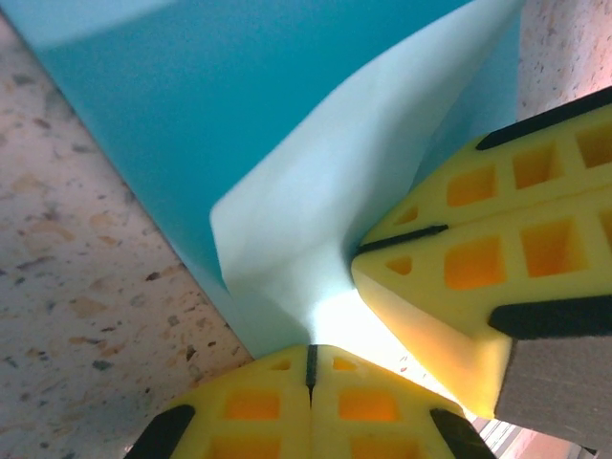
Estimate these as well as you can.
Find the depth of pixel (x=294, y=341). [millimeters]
Roughly 89 mm from the viewpoint.
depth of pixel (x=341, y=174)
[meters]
It's roughly 0.077 m from the lens.
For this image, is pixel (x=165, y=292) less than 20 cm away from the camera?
yep
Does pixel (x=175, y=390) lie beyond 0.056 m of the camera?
yep
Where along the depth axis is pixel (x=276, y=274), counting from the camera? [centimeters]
Looks like 7.7 cm.
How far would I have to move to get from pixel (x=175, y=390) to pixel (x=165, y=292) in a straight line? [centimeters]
That's roughly 2.3 cm.
